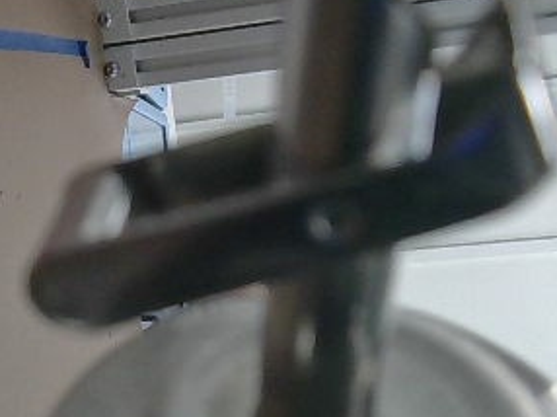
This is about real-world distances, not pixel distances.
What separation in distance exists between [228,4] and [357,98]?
491mm

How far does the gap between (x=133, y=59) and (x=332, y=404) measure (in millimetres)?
498

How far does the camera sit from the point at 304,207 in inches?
4.59

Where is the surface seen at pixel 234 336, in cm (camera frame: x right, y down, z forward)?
(-0.7, 2.1, 14.9)

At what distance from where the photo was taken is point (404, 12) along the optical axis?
110 mm

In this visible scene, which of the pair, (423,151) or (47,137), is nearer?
(423,151)

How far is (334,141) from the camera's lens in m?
0.12

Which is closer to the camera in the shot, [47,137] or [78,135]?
[47,137]

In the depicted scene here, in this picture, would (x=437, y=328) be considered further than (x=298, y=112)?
Yes

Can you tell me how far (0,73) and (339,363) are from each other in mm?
361

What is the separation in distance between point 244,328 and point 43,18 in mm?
405

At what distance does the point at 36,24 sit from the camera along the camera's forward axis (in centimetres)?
50.1

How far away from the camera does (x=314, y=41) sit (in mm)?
111

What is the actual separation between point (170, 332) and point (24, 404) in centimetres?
30.7

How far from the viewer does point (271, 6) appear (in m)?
0.59

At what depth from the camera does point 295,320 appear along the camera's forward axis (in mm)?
125

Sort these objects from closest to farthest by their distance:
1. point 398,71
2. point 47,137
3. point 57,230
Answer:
point 398,71 → point 57,230 → point 47,137

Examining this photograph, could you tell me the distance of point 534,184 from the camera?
116mm

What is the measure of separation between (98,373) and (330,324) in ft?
0.15

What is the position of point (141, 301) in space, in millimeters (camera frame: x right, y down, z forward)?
(-20, 13, 127)

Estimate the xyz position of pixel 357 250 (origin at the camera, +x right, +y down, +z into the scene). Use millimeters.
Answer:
(10, 5, 114)

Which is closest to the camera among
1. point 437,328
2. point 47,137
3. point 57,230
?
point 57,230

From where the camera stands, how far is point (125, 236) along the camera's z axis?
12.6cm
